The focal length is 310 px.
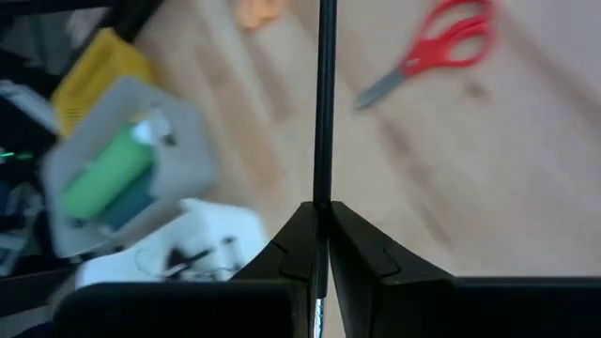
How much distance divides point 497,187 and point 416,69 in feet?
0.359

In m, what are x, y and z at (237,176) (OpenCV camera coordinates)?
(-0.067, 0.007, 0.338)

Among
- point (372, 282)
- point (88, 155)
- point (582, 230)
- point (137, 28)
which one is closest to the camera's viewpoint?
point (372, 282)

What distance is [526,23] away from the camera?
0.718 feet

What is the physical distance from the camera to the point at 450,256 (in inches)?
8.96

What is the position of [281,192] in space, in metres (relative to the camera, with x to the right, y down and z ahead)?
(-0.017, 0.024, 0.308)

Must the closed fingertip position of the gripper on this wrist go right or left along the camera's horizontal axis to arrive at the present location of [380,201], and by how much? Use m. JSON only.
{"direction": "right", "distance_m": 0.059}

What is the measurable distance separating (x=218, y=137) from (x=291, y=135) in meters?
0.100

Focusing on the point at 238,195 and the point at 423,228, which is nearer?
the point at 423,228

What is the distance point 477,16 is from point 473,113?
75 mm

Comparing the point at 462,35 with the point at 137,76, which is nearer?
the point at 462,35

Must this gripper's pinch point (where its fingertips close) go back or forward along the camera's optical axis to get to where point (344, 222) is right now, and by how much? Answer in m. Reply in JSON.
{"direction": "back", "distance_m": 0.022}

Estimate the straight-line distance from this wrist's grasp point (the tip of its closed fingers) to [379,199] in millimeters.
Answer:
160

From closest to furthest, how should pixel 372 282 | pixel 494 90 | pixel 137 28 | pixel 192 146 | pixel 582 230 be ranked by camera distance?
pixel 372 282
pixel 582 230
pixel 494 90
pixel 192 146
pixel 137 28

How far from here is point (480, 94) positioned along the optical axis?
0.752 feet

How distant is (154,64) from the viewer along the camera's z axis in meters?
0.437

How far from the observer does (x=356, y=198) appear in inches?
10.58

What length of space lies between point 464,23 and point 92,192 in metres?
0.394

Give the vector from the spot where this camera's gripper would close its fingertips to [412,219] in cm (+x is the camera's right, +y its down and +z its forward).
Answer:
(8.1, 2.1, 13.5)

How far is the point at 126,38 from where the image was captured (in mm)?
459

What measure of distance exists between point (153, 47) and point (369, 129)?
35.3 cm

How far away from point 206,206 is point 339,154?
0.125 meters

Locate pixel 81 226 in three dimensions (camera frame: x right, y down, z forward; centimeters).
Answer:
(-26.4, 7.0, 37.1)

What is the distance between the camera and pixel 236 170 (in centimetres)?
34.0

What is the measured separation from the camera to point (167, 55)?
0.424 metres

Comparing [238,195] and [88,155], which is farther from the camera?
[88,155]

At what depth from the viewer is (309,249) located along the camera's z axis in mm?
71
